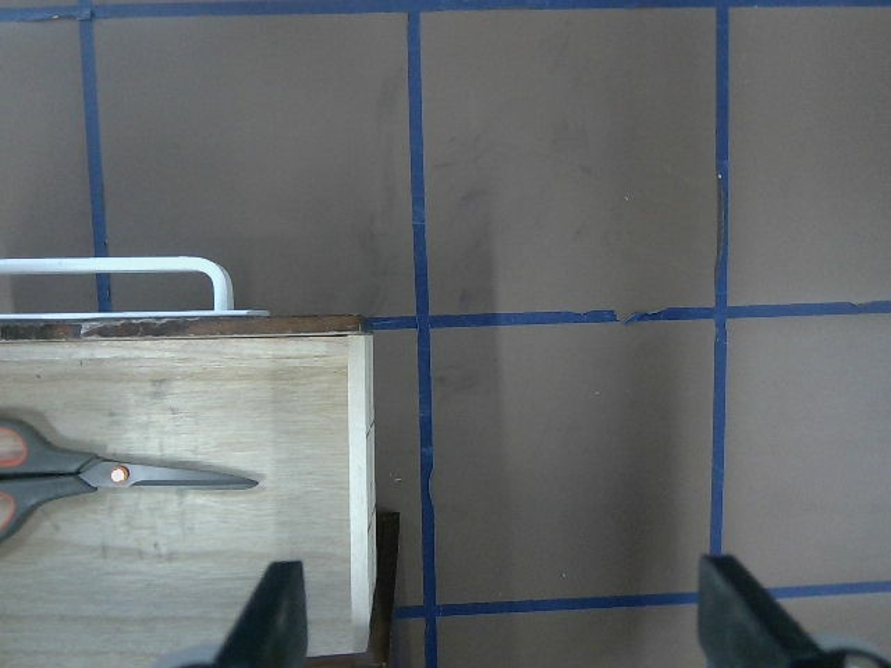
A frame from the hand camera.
the scissors forward separation from fingertips along the approach axis ... 218 millimetres
tool tip to the blade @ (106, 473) ... 313 millimetres
sideways offset of the scissors from fingertips ... left 253 millimetres
the handle @ (22, 494) distance from fingertips ... 344 millimetres
